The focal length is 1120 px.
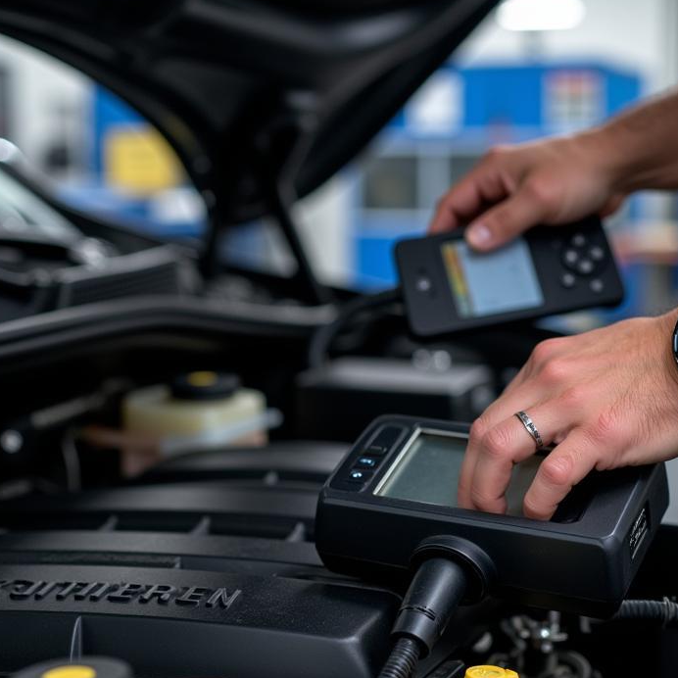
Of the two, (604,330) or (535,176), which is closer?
(604,330)

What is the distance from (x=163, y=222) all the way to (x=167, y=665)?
7842mm

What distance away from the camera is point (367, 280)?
29.0 feet

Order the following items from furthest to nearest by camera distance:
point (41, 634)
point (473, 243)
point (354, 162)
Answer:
point (354, 162), point (473, 243), point (41, 634)

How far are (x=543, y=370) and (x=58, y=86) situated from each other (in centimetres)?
1136

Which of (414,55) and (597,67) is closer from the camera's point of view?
(414,55)

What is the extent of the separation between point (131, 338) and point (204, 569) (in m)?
0.41

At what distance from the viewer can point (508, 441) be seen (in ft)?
2.42

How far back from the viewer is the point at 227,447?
3.79ft

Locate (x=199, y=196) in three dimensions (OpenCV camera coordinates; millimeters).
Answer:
(-208, -211, 1673)

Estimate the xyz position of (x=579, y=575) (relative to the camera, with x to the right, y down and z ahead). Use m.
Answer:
(0.15, 0.14, 0.68)

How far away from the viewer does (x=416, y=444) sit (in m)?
0.86

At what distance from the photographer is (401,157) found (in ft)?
28.7

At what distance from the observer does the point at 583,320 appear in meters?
5.30

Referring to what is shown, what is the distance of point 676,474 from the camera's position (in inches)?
39.4

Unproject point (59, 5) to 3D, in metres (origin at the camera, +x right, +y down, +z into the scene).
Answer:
(-0.29, -0.34, 1.16)

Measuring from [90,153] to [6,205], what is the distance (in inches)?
332

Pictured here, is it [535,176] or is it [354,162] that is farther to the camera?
[354,162]

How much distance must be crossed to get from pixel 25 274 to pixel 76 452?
238mm

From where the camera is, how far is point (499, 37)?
13202 mm

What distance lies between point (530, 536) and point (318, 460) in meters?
0.42

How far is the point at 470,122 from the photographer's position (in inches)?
347

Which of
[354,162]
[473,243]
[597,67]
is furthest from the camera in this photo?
[597,67]
